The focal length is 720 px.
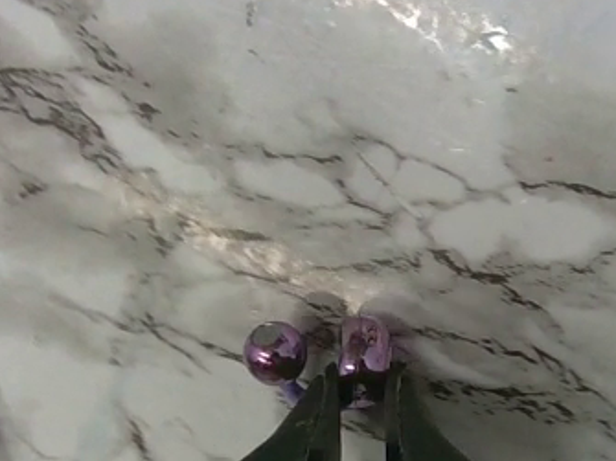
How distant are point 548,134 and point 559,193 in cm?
1.1

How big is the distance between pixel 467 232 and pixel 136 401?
9.0 cm

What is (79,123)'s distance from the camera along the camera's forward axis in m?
0.169

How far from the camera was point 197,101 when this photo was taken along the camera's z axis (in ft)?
0.517

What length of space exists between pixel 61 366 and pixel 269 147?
0.254 ft

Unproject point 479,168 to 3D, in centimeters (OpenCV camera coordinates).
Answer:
(3.3, -1.2, 13.8)

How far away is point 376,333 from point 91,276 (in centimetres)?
7.0

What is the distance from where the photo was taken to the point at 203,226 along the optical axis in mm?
162

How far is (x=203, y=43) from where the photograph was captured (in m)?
0.155

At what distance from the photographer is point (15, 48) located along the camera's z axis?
17.1 centimetres

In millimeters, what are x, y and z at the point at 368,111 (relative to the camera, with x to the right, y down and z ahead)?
(12, -23, 145)

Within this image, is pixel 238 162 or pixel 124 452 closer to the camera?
pixel 238 162

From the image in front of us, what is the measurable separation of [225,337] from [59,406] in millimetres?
51

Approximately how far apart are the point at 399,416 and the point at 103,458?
9.5 centimetres

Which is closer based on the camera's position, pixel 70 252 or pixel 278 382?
pixel 278 382

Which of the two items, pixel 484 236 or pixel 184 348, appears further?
pixel 184 348

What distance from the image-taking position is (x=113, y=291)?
6.79 inches

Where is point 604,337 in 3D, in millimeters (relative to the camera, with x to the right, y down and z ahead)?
(58, 21, 134)

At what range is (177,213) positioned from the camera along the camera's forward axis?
0.163m

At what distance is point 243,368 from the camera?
0.163m

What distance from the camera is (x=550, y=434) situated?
14.1 cm
